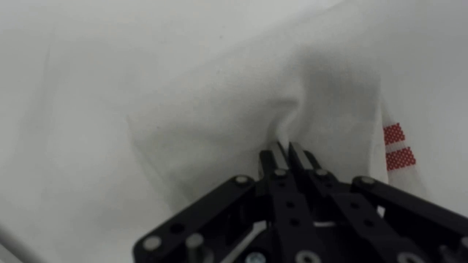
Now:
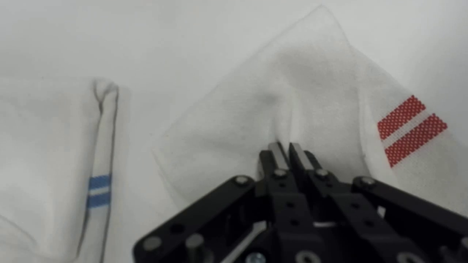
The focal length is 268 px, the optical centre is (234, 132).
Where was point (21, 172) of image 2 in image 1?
out of view
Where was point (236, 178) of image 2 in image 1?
on the gripper
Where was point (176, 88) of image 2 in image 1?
out of view
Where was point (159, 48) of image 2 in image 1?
out of view
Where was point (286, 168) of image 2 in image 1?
on the gripper
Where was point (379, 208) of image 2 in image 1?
on the gripper
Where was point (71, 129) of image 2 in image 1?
out of view
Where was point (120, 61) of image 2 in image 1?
out of view
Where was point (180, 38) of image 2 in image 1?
out of view
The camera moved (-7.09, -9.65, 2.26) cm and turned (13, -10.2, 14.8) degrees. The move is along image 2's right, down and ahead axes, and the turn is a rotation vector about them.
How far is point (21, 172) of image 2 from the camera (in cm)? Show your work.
In image 1: out of view, so can't triangulate
Depth: about 23.9 cm
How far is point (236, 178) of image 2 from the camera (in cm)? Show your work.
In image 1: it moves with the camera, so can't triangulate
Depth: about 12.1 cm
